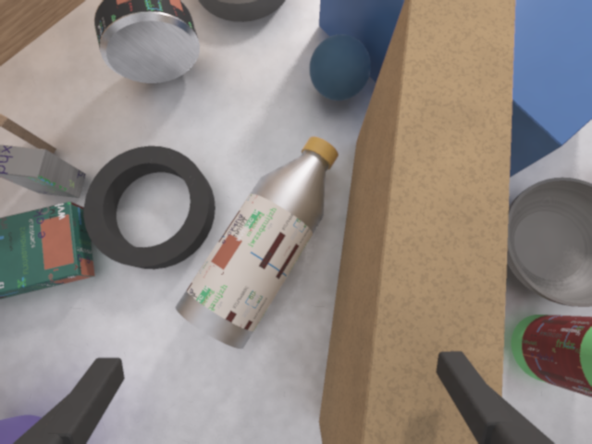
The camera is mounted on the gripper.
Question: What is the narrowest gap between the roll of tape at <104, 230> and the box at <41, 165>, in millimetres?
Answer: Approximately 21 millimeters.

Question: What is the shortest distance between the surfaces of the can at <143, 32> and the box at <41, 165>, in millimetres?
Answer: Approximately 93 millimeters.

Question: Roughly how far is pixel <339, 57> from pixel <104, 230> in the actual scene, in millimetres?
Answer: Approximately 249 millimeters.

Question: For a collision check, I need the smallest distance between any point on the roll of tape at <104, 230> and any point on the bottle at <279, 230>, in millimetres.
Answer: Approximately 22 millimeters.

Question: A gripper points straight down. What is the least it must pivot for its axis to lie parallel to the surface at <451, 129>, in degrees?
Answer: Approximately 90°.

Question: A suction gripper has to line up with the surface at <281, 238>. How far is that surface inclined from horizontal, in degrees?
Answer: Approximately 28°.

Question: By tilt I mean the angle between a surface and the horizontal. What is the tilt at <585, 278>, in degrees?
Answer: Approximately 36°.

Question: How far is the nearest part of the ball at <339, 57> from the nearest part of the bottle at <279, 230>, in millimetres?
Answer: Approximately 50 millimeters.

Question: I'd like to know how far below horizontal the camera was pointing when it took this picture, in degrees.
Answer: Approximately 77°.

